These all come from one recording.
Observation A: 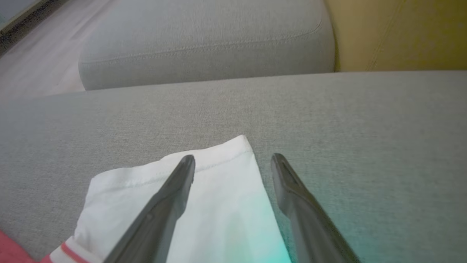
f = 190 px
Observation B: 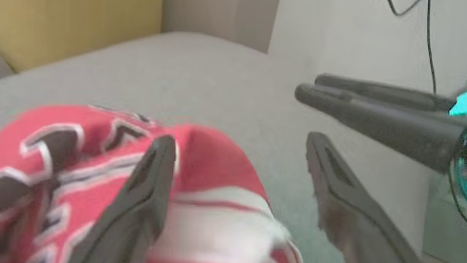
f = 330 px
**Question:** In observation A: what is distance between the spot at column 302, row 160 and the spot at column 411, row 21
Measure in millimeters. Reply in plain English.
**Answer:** From the spot at column 302, row 160 to the spot at column 411, row 21 it is 255 millimeters.

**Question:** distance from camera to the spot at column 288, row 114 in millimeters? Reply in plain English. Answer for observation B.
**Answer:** The camera depth at the spot at column 288, row 114 is 471 millimeters.

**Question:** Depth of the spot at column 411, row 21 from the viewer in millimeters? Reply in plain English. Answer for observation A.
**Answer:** Along the camera's viewing axis, the spot at column 411, row 21 is 238 millimeters out.

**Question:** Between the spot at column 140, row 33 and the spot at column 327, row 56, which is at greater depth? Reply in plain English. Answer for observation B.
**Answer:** Between the spot at column 327, row 56 and the spot at column 140, row 33, the one that lies farther from the camera is the spot at column 327, row 56.

